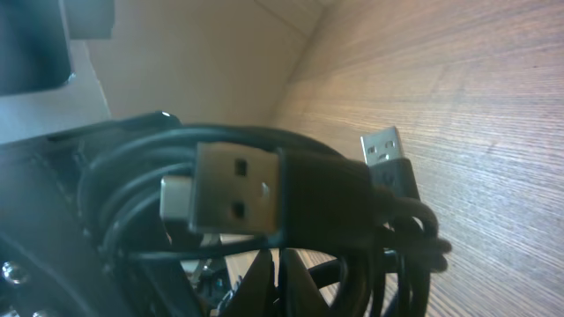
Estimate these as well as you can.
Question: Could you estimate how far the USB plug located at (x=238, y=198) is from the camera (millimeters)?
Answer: about 67 millimeters

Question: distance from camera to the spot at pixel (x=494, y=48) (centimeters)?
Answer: about 29.3 centimeters

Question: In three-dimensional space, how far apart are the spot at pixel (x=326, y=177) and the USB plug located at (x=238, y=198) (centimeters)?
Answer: about 2.3 centimeters

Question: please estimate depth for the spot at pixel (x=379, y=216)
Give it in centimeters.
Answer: about 8.0 centimeters

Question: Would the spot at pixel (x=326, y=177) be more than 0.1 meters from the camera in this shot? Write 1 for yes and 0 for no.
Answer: 0

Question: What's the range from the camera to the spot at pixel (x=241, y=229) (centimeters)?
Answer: about 6.7 centimeters

